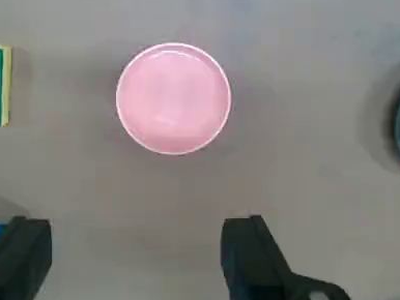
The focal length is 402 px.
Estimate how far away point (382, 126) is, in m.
0.53
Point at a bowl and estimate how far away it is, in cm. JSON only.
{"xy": [174, 98], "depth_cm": 51.1}
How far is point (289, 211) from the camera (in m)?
0.56
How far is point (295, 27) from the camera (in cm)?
50.7
